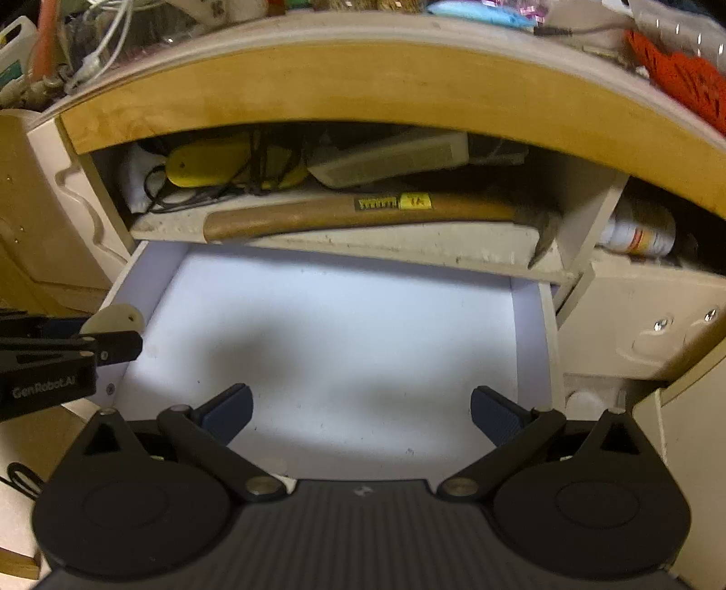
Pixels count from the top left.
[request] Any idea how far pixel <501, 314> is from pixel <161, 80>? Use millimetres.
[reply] I get 364 millimetres.
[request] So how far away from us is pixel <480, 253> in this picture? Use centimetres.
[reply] 26.8 centimetres from the camera.
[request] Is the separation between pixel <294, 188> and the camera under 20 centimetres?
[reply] no
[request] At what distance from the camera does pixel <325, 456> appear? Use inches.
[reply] 10.2 inches from the camera.
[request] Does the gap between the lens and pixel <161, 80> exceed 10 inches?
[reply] no
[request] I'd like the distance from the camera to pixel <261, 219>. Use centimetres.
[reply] It's roughly 27.0 centimetres from the lens.
